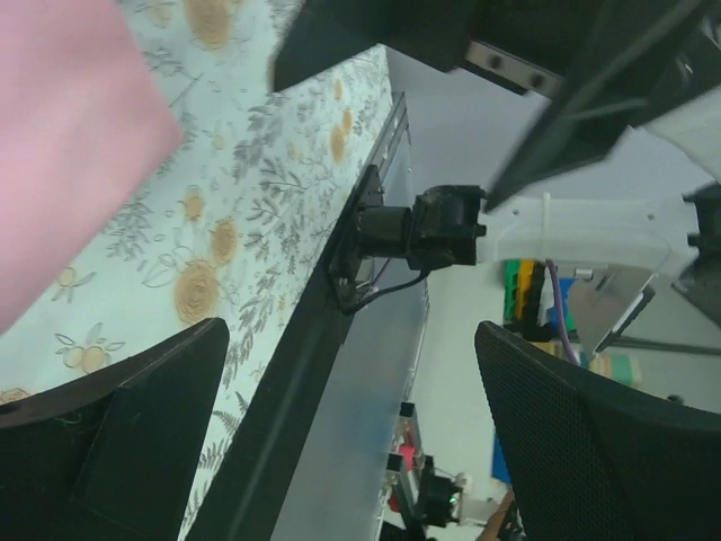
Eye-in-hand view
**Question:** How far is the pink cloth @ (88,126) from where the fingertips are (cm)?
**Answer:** 14.2

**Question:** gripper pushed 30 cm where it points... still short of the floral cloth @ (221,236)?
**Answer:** No

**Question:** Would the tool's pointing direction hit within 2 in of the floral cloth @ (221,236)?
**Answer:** No

